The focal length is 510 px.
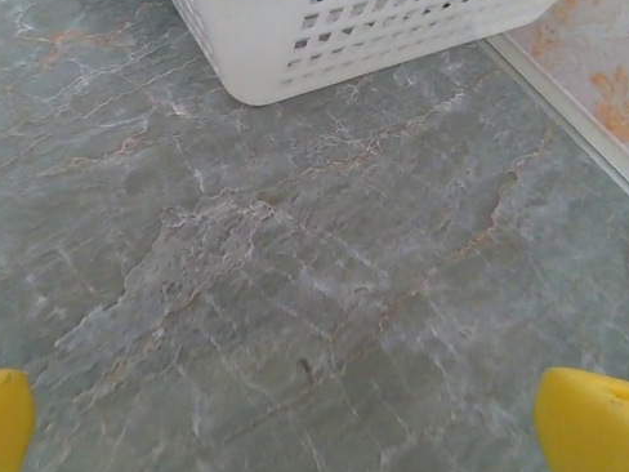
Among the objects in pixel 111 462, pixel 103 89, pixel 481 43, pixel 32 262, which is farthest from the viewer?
pixel 481 43

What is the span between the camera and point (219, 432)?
169 mm

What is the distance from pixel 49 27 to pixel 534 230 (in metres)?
0.259

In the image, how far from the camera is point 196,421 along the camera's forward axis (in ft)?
0.556

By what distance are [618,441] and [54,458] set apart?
156mm

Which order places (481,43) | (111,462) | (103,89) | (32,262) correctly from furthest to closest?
(481,43), (103,89), (32,262), (111,462)

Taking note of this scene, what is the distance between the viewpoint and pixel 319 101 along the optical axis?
0.244 m

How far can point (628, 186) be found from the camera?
0.791 ft

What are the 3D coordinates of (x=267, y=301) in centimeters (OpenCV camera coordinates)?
(-1.8, 2.4, 19.3)

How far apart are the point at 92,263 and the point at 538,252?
0.596 feet

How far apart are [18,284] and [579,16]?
32.9 centimetres

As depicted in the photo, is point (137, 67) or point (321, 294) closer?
point (321, 294)

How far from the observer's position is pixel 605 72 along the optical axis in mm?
303

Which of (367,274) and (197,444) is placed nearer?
(197,444)

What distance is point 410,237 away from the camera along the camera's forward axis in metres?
0.213

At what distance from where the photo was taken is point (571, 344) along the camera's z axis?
19.9 centimetres

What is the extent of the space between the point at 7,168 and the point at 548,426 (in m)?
0.216

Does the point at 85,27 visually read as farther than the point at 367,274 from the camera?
Yes

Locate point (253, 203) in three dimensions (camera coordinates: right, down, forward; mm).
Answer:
(-26, -14, 212)

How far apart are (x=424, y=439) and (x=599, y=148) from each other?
0.550 ft

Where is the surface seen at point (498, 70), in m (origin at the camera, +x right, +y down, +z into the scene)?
(0.098, -0.089, 0.269)

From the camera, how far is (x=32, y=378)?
0.169 meters

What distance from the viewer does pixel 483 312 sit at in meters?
0.201
